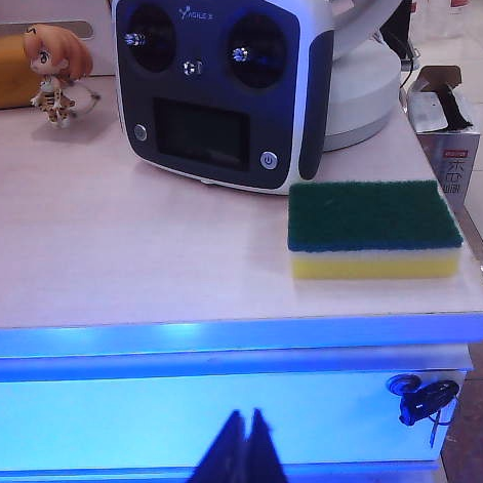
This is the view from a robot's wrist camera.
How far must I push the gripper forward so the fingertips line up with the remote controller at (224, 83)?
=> To be level with the remote controller at (224, 83), the gripper must still advance 27.2 centimeters.
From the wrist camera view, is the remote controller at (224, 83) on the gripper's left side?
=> Yep.
